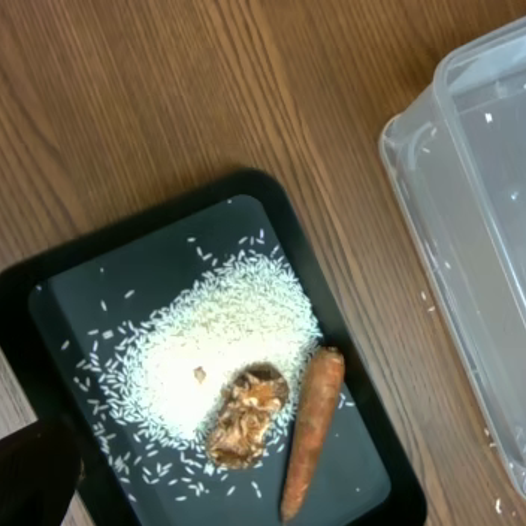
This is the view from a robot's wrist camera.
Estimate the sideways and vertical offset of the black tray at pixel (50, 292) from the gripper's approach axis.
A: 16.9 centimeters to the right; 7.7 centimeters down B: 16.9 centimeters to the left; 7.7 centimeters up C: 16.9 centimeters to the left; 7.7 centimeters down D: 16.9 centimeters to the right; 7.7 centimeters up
C
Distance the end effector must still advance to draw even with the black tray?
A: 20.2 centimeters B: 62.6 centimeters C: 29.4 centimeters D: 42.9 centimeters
A
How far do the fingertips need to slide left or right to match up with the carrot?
0.9 centimeters to the right
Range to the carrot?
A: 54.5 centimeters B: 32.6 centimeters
B
